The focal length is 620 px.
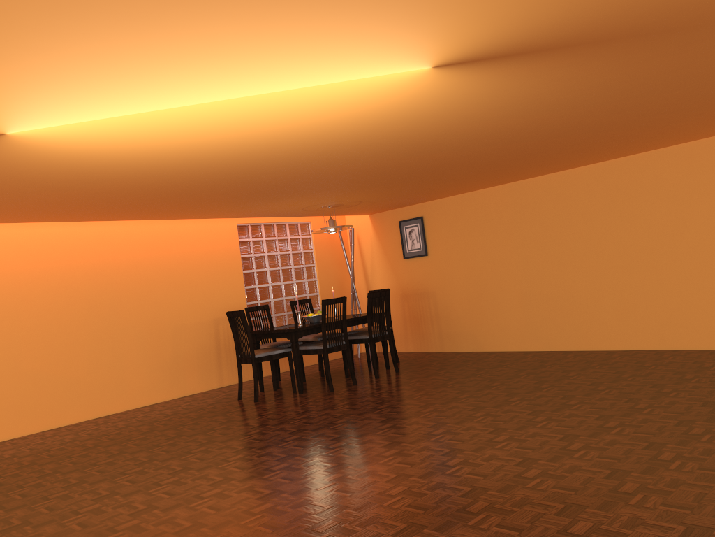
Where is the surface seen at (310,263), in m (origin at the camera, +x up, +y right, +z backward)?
(0.06, -0.57, -7.53)

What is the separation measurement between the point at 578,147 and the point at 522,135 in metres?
0.92

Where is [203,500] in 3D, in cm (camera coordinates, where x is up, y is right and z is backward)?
(-109, -72, -290)

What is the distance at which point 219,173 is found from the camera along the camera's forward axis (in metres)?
3.94

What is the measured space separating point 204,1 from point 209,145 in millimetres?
1593

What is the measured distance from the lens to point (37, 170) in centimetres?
326

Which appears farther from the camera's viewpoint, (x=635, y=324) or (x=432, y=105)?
(x=635, y=324)

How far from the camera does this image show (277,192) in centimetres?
500

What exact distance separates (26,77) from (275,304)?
5197 millimetres

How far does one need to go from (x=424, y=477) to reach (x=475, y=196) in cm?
425

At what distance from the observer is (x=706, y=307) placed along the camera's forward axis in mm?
5094

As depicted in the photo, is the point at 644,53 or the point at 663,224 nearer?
the point at 644,53

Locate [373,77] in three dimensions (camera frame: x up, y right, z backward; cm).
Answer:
(75, 6, -243)

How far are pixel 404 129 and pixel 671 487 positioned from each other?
2.11 meters

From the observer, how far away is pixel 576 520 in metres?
2.17

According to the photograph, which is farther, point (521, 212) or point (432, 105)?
point (521, 212)

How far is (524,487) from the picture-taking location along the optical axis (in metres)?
2.55

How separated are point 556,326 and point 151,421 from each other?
3.82 metres

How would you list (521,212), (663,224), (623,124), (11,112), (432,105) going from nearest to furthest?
(11,112) → (432,105) → (623,124) → (663,224) → (521,212)

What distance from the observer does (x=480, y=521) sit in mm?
2263

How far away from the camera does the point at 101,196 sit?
4.20 meters

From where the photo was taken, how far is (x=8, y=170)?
3171mm

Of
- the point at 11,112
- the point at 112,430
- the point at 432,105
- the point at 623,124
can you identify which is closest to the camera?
the point at 11,112
